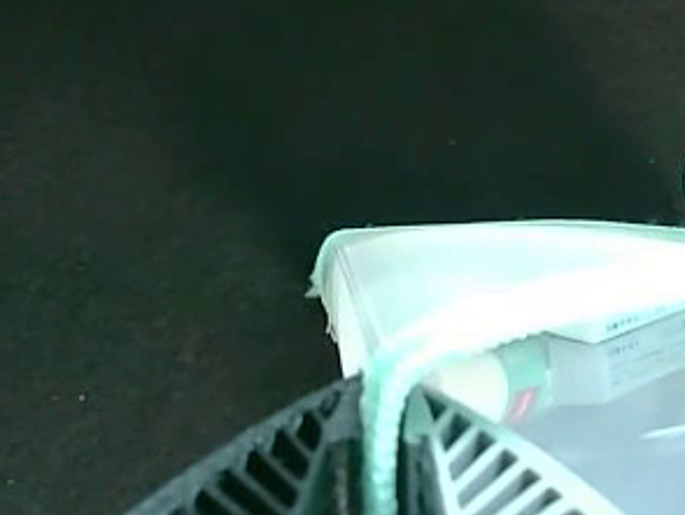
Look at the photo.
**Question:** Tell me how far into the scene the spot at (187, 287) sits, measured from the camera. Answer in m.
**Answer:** Looks like 0.278 meters.

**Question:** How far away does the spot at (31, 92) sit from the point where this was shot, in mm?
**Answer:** Somewhere near 285 millimeters.

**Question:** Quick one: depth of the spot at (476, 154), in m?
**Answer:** Depth: 0.277 meters.

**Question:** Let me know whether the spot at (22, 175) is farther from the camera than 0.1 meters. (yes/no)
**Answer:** Yes

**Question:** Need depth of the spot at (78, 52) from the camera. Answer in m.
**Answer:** About 0.285 meters from the camera.

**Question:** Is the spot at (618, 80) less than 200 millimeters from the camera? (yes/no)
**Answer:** No

